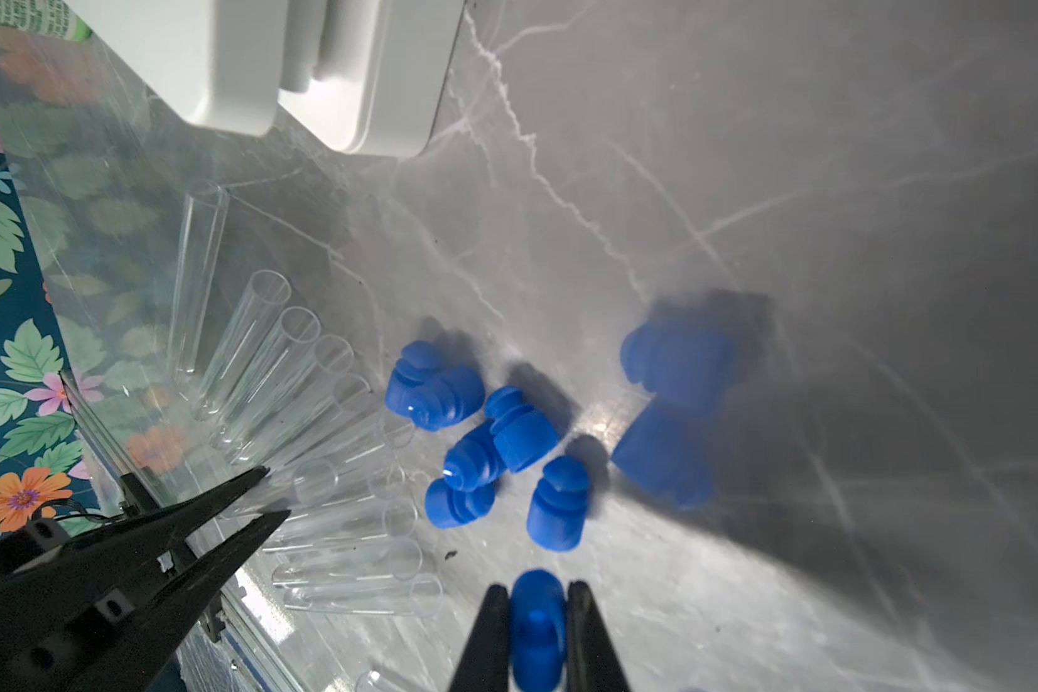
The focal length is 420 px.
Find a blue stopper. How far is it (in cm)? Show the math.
Location: (563, 490)
Opposite edges: (533, 496), (587, 509)
Span in pixels = √((587 - 533)² + (509 - 496)²) = 56 px
Actual span ≈ 1.5 cm
Distance from the camera = focal length · actual span / span in pixels = 420 · 1.5 / 56 = 11.2 cm
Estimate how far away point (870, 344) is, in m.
0.075
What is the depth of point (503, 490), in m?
0.137
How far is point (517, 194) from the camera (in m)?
0.106
